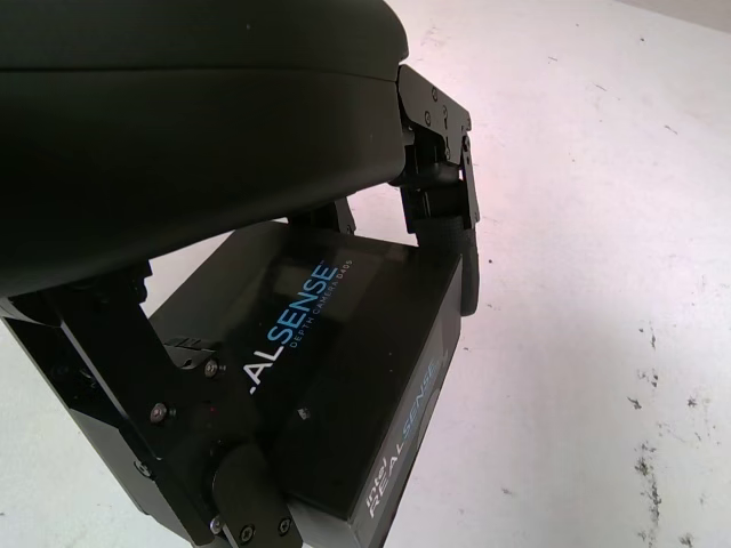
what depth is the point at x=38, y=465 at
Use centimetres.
17.0
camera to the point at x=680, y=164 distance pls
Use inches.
14.3
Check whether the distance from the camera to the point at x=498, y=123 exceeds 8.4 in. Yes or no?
Yes
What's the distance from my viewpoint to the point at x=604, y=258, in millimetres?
299
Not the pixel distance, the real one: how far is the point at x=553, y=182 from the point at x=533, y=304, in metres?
0.112
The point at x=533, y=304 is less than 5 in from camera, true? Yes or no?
No
